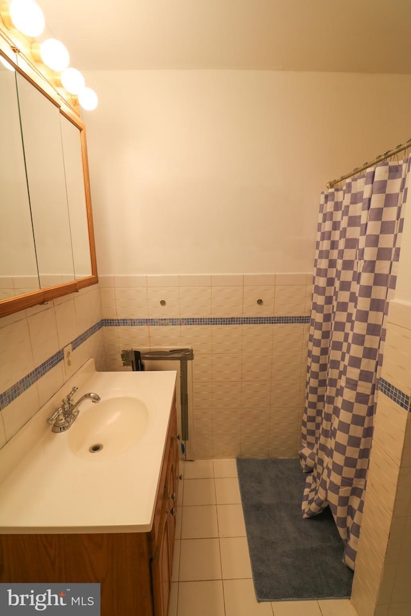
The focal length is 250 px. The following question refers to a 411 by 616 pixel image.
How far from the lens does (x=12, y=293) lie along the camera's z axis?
2.64 ft

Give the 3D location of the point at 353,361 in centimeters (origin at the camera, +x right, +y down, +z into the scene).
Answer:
(70, 25, 119)

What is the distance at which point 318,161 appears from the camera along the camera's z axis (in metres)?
1.58

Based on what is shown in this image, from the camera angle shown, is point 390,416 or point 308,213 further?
point 308,213

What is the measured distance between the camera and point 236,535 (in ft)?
4.66

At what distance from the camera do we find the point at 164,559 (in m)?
0.93

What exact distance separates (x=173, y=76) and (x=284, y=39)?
2.01 ft

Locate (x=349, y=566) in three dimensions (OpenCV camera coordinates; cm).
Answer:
(72, 129, 127)

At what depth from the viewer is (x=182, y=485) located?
1721 millimetres

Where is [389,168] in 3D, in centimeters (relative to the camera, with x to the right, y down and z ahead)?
(77, -59, 106)

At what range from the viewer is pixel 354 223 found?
1304 mm

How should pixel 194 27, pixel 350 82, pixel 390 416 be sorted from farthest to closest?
pixel 350 82 → pixel 194 27 → pixel 390 416

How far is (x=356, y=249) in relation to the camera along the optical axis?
4.31 ft

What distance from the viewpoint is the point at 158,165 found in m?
1.53

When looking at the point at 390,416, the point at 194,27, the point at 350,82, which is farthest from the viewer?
the point at 350,82

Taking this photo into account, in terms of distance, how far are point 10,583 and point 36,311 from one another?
823 millimetres

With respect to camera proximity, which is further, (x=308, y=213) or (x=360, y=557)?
(x=308, y=213)

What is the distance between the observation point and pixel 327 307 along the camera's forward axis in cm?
157

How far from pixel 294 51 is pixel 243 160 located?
560mm

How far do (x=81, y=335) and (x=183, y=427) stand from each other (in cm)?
101

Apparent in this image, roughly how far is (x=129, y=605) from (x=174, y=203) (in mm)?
1723

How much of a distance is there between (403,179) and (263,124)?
0.89m
